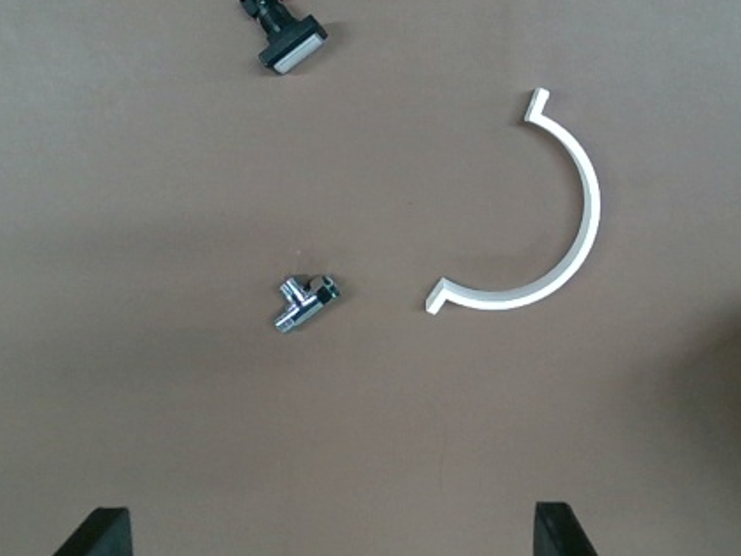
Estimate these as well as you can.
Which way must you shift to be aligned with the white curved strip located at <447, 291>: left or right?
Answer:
From what I can see, right.
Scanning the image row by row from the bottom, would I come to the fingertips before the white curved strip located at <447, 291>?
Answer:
Yes.
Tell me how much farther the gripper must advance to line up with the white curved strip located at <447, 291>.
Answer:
Approx. 38.5 cm.
